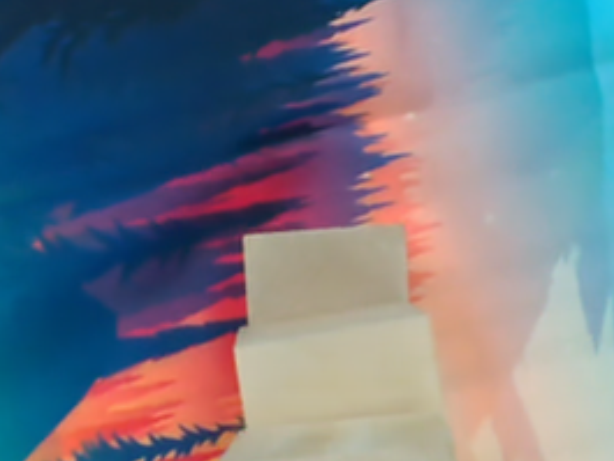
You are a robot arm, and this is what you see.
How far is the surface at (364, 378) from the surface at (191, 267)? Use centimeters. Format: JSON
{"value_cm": 13.6}
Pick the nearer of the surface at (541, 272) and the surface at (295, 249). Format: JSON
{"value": "surface at (295, 249)"}
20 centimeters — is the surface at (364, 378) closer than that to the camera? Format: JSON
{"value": false}
